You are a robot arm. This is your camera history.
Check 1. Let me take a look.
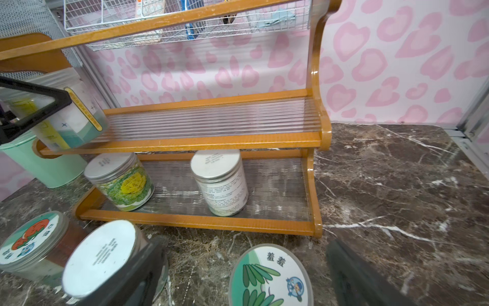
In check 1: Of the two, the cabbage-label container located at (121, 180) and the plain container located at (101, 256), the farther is the cabbage-label container.
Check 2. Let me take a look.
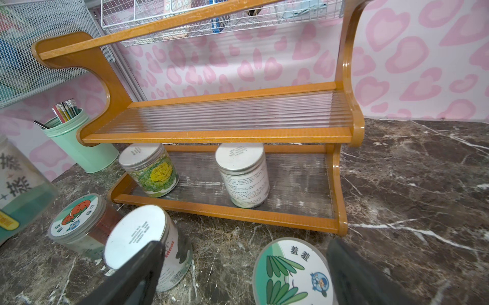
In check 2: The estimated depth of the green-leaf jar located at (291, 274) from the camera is 18.1 centimeters.
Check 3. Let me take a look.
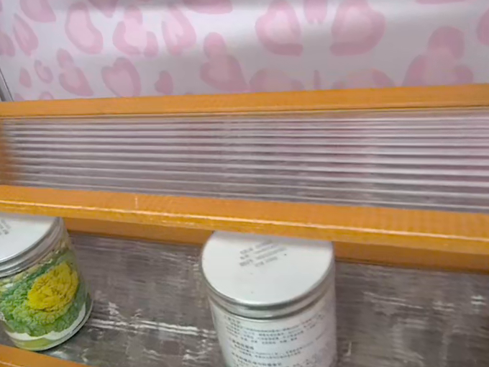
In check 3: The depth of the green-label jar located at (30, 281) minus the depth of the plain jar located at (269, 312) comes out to 7.4 centimeters.
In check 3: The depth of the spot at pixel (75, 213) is 31.0 centimeters.
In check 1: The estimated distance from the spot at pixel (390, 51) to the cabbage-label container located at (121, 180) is 64.1 centimeters.
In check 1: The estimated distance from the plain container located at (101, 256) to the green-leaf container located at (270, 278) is 21.1 centimeters.
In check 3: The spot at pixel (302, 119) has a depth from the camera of 36.2 centimeters.
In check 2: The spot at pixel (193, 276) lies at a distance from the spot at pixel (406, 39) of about 61.8 centimeters.
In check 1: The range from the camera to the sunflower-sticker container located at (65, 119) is 22.1 centimeters.
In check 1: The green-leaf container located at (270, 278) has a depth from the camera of 18.1 centimeters.
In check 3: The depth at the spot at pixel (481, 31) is 53.4 centimeters.
